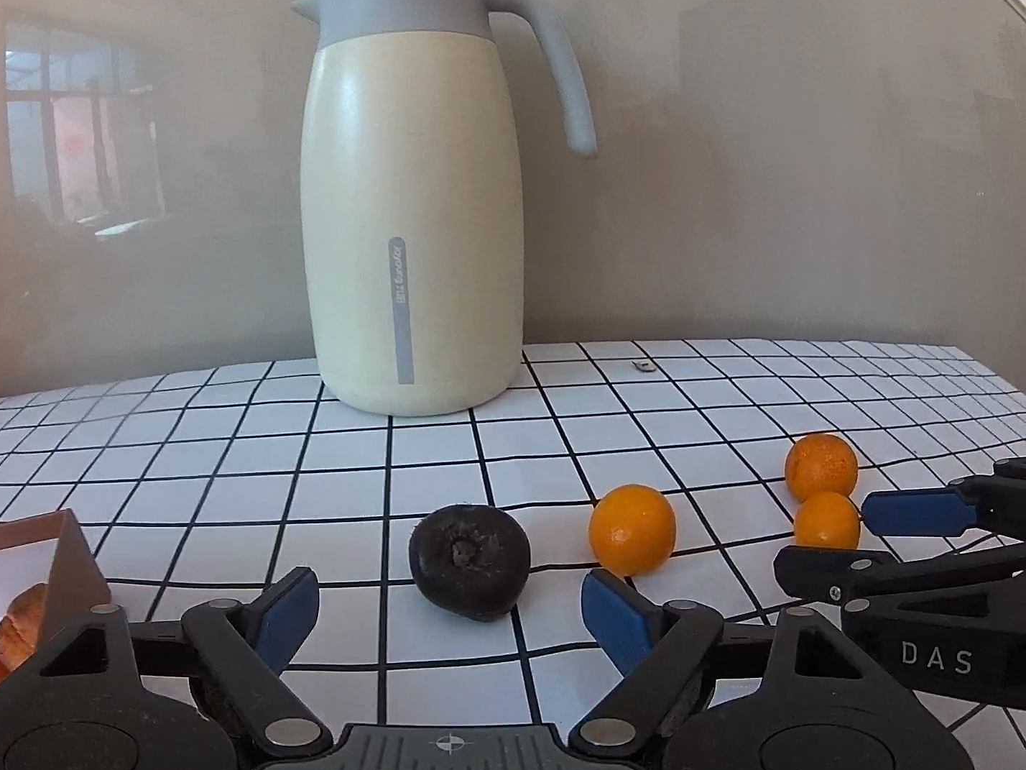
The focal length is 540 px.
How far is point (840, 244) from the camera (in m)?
0.390
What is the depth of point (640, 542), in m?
0.185
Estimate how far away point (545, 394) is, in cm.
33.2
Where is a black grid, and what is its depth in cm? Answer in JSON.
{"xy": [201, 484], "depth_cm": 26.0}
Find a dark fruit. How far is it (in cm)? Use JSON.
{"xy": [469, 556], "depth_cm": 18.1}
